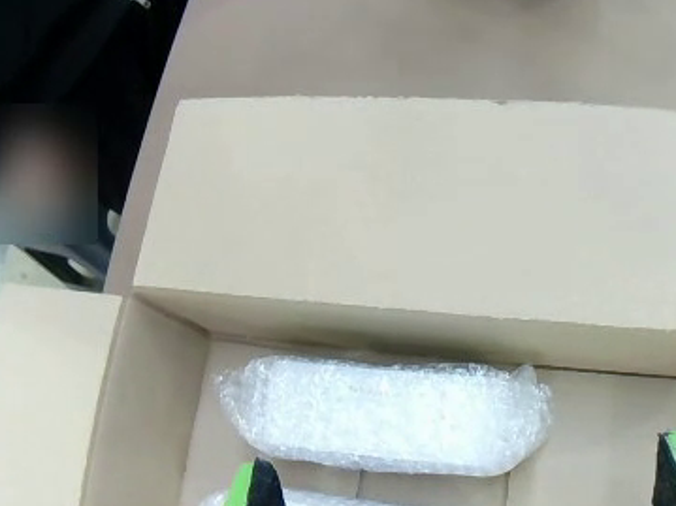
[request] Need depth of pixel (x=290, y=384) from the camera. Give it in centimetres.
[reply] About 36.3 cm.
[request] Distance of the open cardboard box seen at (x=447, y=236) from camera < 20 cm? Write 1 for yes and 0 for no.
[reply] 0
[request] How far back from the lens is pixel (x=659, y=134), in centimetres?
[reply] About 32.5 cm.
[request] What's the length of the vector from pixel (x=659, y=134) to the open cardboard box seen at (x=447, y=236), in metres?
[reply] About 0.126 m.
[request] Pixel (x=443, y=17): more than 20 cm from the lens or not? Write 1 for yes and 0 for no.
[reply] 1
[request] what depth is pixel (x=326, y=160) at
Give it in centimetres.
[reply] About 37.4 cm.
